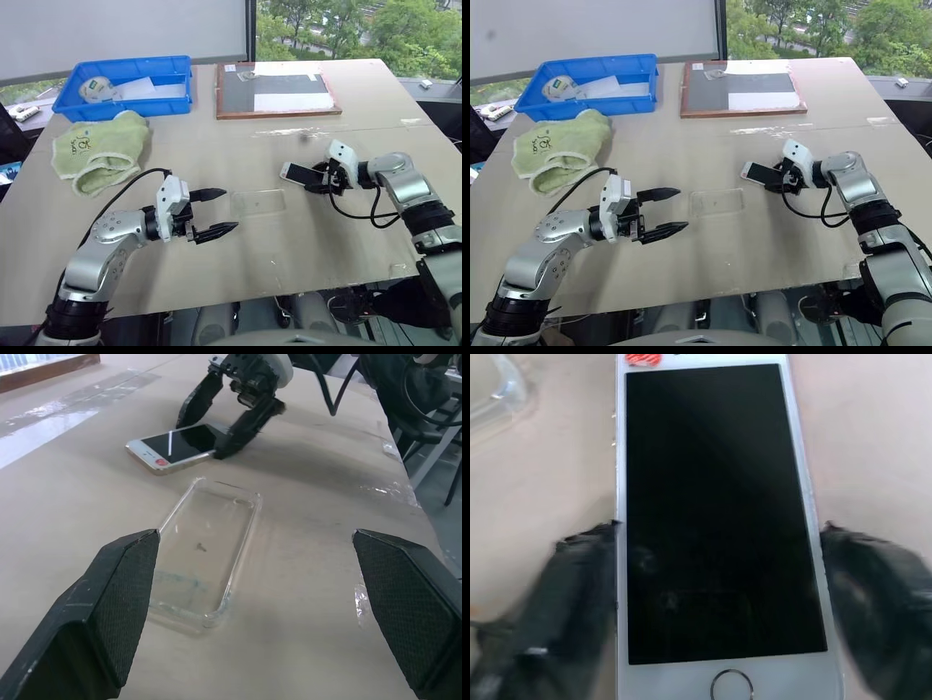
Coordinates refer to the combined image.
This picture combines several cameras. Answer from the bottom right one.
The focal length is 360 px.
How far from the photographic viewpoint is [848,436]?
0.118 m

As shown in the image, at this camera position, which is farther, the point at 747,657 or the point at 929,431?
the point at 929,431

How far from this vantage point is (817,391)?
0.400 feet

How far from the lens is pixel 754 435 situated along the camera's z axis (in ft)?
0.363

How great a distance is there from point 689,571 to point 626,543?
1.9 centimetres

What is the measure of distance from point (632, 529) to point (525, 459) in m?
0.045

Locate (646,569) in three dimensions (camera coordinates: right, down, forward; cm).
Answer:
(-1.5, 1.2, 9.7)

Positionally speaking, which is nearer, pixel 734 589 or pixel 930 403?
pixel 734 589

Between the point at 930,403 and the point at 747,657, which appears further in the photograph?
the point at 930,403

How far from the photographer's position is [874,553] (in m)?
0.077

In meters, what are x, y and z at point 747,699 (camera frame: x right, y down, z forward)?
(0.011, 0.042, 0.090)

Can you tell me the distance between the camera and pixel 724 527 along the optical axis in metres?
0.101

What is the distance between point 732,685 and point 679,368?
0.315 feet

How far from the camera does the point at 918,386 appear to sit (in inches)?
4.90

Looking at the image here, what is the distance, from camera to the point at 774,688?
0.091 meters

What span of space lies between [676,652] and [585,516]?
0.158ft

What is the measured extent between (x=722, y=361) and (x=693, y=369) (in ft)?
0.034

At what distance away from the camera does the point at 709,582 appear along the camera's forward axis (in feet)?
0.318

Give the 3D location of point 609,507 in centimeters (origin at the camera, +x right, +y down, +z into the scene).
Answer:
(-2.8, -0.6, 10.9)

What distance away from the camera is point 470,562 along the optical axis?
0.103 m

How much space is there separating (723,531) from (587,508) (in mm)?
42
